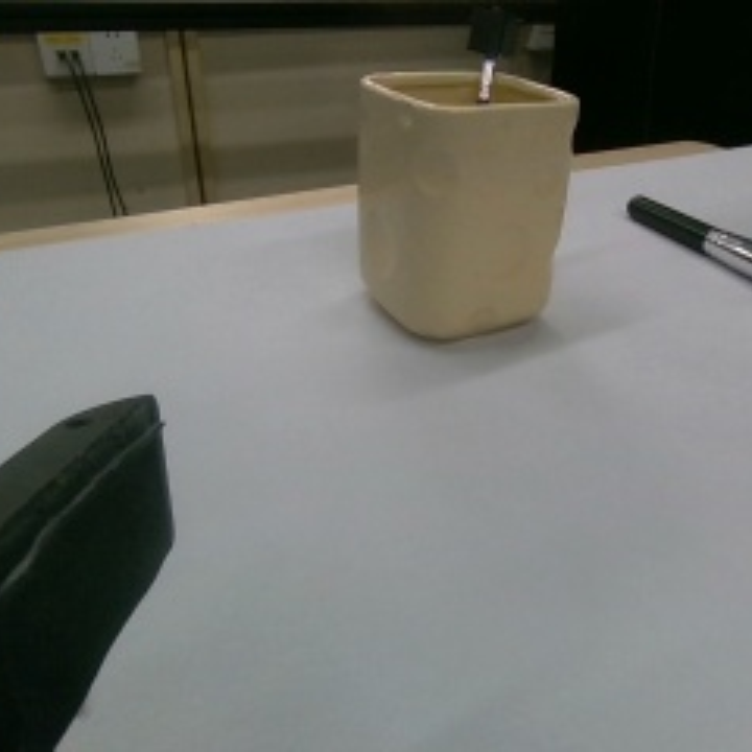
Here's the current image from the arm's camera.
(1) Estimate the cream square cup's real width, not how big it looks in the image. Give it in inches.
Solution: 4 in.
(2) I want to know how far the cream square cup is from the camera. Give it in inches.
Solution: 11 in.
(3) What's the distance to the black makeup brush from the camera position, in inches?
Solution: 16 in.
